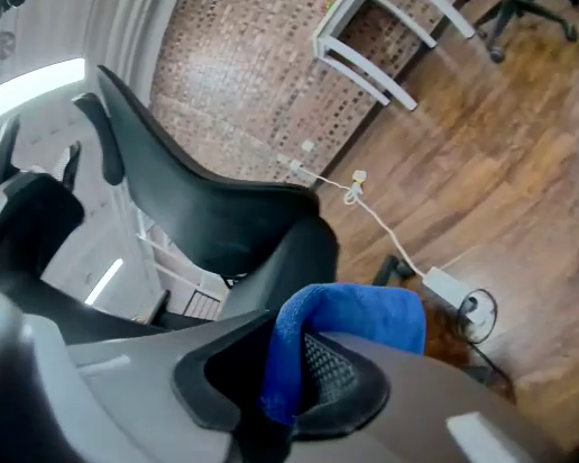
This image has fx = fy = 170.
<question>From this vantage point, how far off is point (323, 210)?
1. 4.6 feet 2. 10.6 feet 3. 15.9 feet 4. 7.0 feet</question>
<answer>1</answer>
<question>Depth of point (268, 301) from the viewer?
1. 0.3 feet 2. 0.5 feet</question>
<answer>2</answer>
<question>As seen in the photo, which lies farther from the camera: point (380, 229) or point (294, 127)?
1. point (380, 229) 2. point (294, 127)</question>
<answer>2</answer>
<question>Depth estimate for point (238, 135), please.
1. 3.1 feet 2. 5.3 feet</question>
<answer>2</answer>
<question>Distance, point (323, 210) to point (357, 108)?
1. 7.1 feet 2. 4.8 feet 3. 10.4 feet 4. 3.3 feet</question>
<answer>4</answer>
<question>need distance point (268, 301) to point (238, 135)
1. 6.2 feet 2. 10.4 feet 3. 29.6 feet 4. 17.5 feet</question>
<answer>1</answer>
